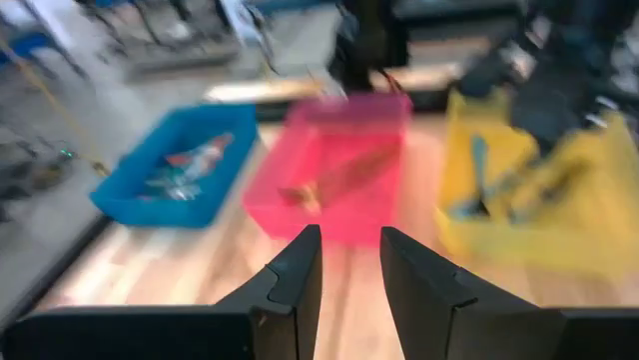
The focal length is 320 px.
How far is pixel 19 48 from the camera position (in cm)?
382.9

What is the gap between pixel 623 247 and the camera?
27.5 centimetres

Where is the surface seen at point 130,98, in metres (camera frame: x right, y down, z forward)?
(-1.980, -0.871, 3.303)

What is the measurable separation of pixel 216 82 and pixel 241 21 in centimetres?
85.9

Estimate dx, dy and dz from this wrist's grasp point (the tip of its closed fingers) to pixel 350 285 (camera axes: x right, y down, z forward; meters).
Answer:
(0.021, 0.093, 0.246)

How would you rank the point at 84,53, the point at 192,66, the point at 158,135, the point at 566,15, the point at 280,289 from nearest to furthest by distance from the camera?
the point at 280,289 → the point at 566,15 → the point at 158,135 → the point at 192,66 → the point at 84,53

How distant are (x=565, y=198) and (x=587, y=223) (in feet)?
0.130

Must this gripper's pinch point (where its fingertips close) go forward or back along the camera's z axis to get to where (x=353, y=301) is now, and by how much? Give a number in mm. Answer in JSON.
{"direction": "forward", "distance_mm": 232}

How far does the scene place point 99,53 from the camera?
4.658 meters

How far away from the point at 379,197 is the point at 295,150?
167mm

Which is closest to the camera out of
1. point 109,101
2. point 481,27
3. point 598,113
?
point 598,113

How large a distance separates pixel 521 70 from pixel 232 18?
375.8 centimetres

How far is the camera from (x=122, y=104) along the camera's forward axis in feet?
10.600

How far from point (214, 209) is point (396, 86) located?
14.96 inches

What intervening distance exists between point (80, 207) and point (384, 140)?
228.9cm

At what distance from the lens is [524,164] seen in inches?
16.94

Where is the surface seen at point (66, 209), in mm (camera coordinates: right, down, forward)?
(-1681, 173, 2099)

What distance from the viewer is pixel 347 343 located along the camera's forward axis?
312mm

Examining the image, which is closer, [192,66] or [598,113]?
[598,113]

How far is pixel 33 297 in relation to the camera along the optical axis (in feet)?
1.385

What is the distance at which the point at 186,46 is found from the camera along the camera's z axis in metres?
4.145

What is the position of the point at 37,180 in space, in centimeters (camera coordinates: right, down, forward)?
(-213.3, -2.0, 239.2)

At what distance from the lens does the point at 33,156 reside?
269.1cm

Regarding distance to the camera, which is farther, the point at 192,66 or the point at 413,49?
the point at 192,66

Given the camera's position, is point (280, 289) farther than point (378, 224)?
No

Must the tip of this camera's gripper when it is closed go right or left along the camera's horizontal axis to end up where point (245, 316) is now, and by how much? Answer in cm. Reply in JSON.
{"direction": "left", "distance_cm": 1.8}

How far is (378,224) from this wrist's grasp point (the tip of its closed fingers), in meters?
0.245
